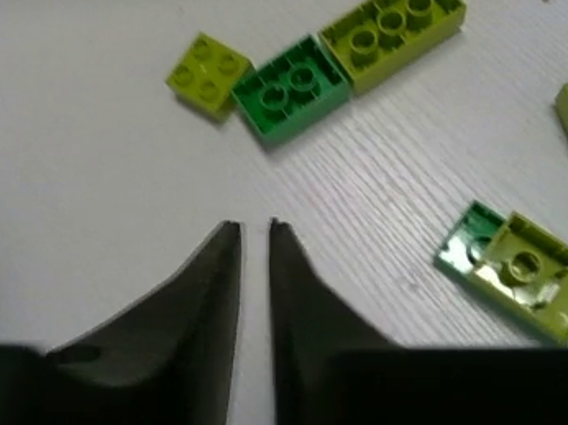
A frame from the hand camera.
### The arm nudges the green lego seen at (419, 12) directly toward the yellow-green lego seen at (210, 66). In which image direction does the green lego seen at (419, 12) move, left or right?
left

### Seen from the camera, in which direction would pushing the yellow-green lego seen at (210, 66) sideways never bring it nearer to the green lego seen at (419, 12): right or left?
left

